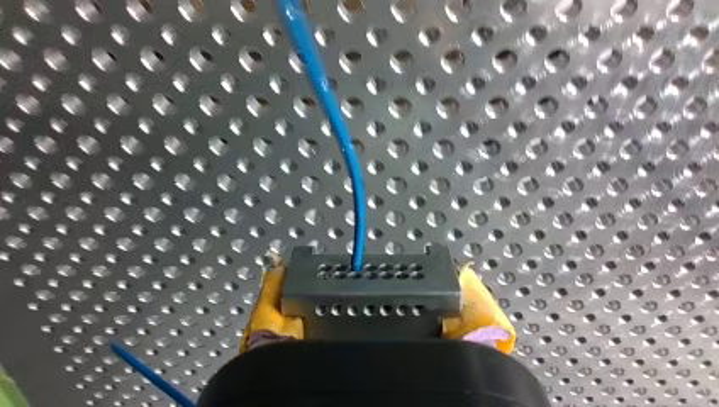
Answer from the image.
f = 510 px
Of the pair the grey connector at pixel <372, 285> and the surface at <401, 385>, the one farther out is the grey connector at pixel <372, 285>.
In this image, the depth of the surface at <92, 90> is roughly 217 millimeters.
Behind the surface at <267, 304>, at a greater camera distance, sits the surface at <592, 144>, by 95 millimeters.
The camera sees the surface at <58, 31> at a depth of 202 millimeters.
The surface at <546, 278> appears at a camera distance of 276 millimeters.
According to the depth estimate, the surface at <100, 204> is 254 millimeters from the camera.
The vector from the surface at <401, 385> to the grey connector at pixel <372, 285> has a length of 48 millimeters.
